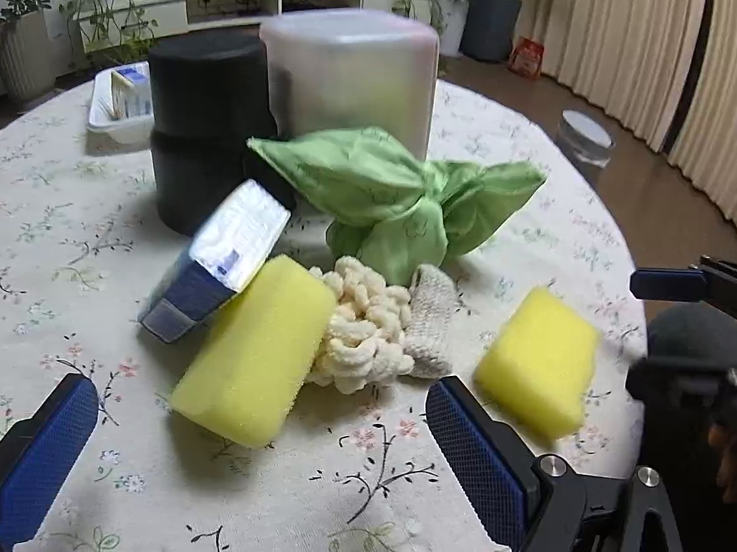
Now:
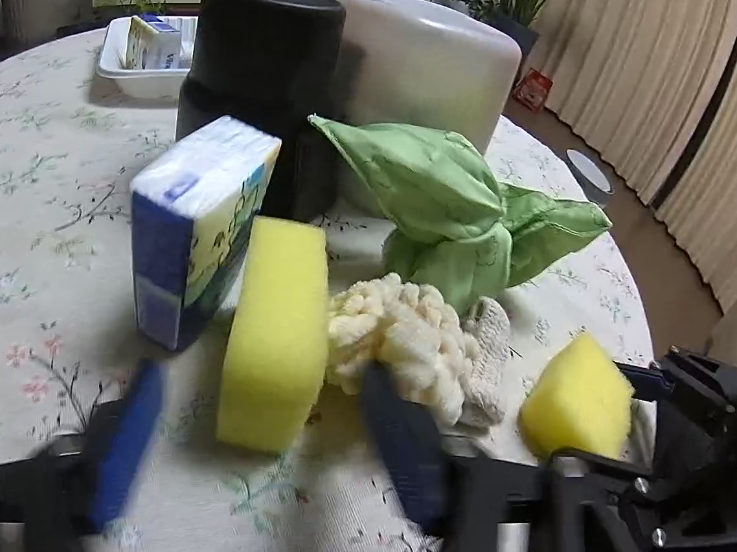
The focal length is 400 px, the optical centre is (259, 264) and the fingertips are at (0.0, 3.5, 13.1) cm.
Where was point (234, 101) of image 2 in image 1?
[188, 141]
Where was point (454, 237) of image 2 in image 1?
[381, 218]
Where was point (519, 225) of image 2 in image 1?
[449, 196]
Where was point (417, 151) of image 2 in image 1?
[335, 152]
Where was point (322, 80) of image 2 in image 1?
[265, 105]
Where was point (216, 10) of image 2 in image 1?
[160, 71]
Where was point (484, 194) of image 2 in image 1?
[403, 176]
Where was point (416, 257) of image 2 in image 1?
[362, 240]
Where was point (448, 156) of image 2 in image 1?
[365, 151]
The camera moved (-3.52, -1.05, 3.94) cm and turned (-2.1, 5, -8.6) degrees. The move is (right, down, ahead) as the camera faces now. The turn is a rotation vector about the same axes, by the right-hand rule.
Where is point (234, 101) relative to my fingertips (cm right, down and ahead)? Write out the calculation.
Same point in image 1: (188, 141)
Lens distortion: small
With the camera's turn undone = (188, 141) rotated by (2.1, -5, 8.6) degrees = (171, 110)
Disparity in x = 171 − 234 = -63 px
Pixels from centre = 171 − 259 = -88 px
Depth = (focal length × move right − pixels from centre × move ahead) / disparity = (400 × (-3.52) − (-88) × 3.94) / (-63) = (-1408 − (-346.72)) / (-63) = -1061.28 / (-63) = 16.8 cm
Right of the camera ≈ -1.1 cm
Down from the camera ≈ -7.3 cm
Offset = (right, down, depth) − fingertips = (-1.1, -7.3, 16.8) − (0.0, 3.5, 13.1) = (-1.1, -10.8, 3.7) cm
Is that point where the fingertips would close? no
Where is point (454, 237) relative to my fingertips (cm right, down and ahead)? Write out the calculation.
Same point in image 1: (381, 218)
Lens distortion: too large to triangulate
Estimated depth ≈ 15.5 cm
Right of the camera ≈ 8.3 cm
Down from the camera ≈ -1.1 cm
Offset = (right, down, depth) − fingertips = (8.3, -1.1, 15.5) − (0.0, 3.5, 13.1) = (8.3, -4.6, 2.4) cm
Is that point where the fingertips would close? no
